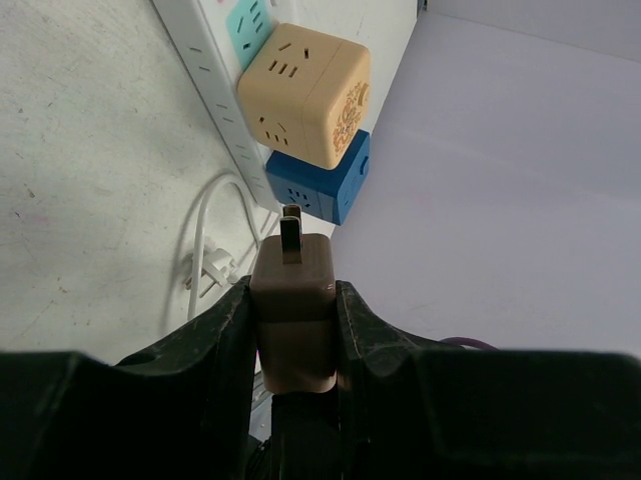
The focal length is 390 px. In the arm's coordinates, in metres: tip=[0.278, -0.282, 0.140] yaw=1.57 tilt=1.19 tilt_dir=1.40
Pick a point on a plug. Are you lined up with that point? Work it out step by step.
Plug: pixel (292, 285)
Going straight down, the gripper lands at: (56, 194)
Gap right in the image ≈ -0.011 m (as if seen from straight overhead; perspective puts the point's pixel right of the landing spot)
Gap up in the image ≈ 0.028 m (as if seen from straight overhead; perspective puts the point's pixel below the landing spot)
Image right, in the arm's axes = (cos(yaw), sin(yaw)) = (cos(1.57), sin(1.57)) = (0.001, 1.000)
Image up, in the arm's axes = (-sin(yaw), cos(yaw)) = (-1.000, 0.001)
Move = gap right · image right + gap up · image up = -0.011 · (0.001, 1.000) + 0.028 · (-1.000, 0.001) = (-0.028, -0.011) m
New position = tip + move = (0.278, -0.282) + (-0.028, -0.011) = (0.250, -0.293) m
Distance to move = √((-0.028)² + (-0.011)²) = 0.030 m
Lined up (within 0.02 m)? 0.030 ≥ 0.02, so no
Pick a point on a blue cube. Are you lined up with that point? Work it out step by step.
Blue cube: pixel (321, 184)
Going straight down, the gripper lands at: (56, 194)
Gap right in the image ≈ 0.110 m
Gap up in the image ≈ -0.082 m (as if seen from straight overhead; perspective puts the point's pixel above the landing spot)
Image right, in the arm's axes = (cos(yaw), sin(yaw)) = (cos(1.57), sin(1.57)) = (0.001, 1.000)
Image up, in the arm's axes = (-sin(yaw), cos(yaw)) = (-1.000, 0.001)
Move = gap right · image right + gap up · image up = 0.110 · (0.001, 1.000) + (-0.082) · (-1.000, 0.001) = (0.082, 0.110) m
New position = tip + move = (0.278, -0.282) + (0.082, 0.110) = (0.360, -0.172) m
Distance to move = √(0.082² + 0.110²) = 0.137 m
Lined up (within 0.02 m)? 0.137 ≥ 0.02, so no
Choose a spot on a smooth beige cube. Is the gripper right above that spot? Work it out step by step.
Smooth beige cube: pixel (305, 95)
Going straight down, the gripper lands at: (56, 194)
Gap right in the image ≈ 0.100 m
Gap up in the image ≈ 0.000 m
Image right, in the arm's axes = (cos(yaw), sin(yaw)) = (cos(1.57), sin(1.57)) = (0.001, 1.000)
Image up, in the arm's axes = (-sin(yaw), cos(yaw)) = (-1.000, 0.001)
Move = gap right · image right + gap up · image up = 0.100 · (0.001, 1.000) + 0.000 · (-1.000, 0.001) = (0.000, 0.100) m
New position = tip + move = (0.278, -0.282) + (0.000, 0.100) = (0.278, -0.182) m
Distance to move = √(0.000² + 0.100²) = 0.100 m
Lined up (within 0.02 m)? 0.100 ≥ 0.02, so no
